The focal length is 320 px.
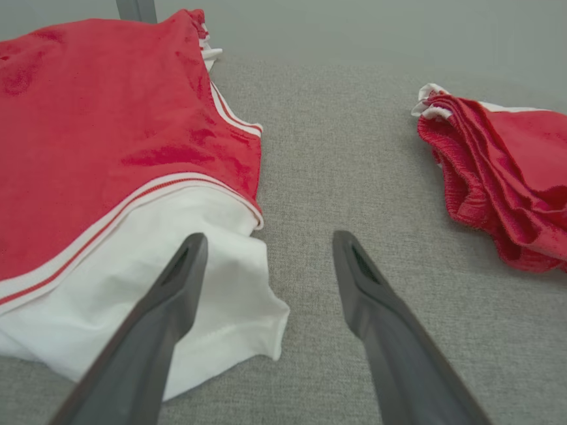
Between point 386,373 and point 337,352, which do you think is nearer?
point 386,373

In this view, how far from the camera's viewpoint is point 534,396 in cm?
15.9

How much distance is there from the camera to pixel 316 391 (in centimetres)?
14.5

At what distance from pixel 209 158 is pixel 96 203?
2.61 inches

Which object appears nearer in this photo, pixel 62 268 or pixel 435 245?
pixel 62 268

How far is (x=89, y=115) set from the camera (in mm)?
207

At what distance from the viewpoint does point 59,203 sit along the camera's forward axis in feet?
0.524

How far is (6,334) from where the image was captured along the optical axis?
11.9 cm

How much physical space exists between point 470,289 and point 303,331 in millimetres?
100

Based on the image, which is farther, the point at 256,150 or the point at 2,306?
the point at 256,150

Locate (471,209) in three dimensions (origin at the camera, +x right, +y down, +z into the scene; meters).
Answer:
(0.109, -0.002, 0.196)

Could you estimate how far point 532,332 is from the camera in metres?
0.179

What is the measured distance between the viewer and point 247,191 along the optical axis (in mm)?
191

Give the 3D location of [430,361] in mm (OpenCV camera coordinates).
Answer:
(29, 30, 66)

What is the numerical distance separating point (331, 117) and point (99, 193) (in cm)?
18.3

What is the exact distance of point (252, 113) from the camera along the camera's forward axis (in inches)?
9.99

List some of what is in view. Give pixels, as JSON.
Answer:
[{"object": "sleeve", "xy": [146, 268]}]

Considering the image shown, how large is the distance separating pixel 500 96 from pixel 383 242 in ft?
0.864
